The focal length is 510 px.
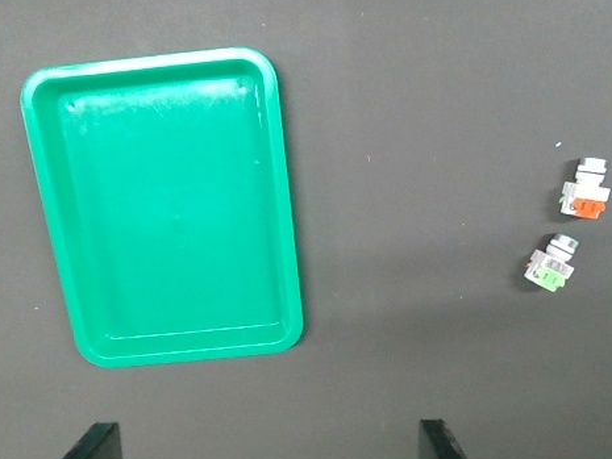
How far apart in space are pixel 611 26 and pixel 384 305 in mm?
379

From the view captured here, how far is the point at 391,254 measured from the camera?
0.587 meters

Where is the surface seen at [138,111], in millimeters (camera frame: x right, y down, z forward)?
(-179, -126, 554)

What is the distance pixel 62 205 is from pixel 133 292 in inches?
4.88

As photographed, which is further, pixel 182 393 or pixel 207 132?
pixel 182 393

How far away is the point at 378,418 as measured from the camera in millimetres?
628

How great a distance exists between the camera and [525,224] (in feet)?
1.908

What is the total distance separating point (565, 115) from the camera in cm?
55.8

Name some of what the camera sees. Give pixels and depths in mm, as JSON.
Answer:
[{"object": "green tray", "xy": [162, 204], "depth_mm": 573}]

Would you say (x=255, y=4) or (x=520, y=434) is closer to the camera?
(x=255, y=4)

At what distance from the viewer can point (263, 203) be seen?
573 millimetres

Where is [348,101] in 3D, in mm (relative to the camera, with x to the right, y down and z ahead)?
(45, -135, 554)

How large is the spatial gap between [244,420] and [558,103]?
519mm

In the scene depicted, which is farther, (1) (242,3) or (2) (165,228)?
(2) (165,228)

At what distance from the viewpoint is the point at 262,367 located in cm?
61.3

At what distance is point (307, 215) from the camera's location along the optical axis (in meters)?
0.577

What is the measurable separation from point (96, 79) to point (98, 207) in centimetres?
13.6

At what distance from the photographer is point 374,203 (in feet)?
1.887
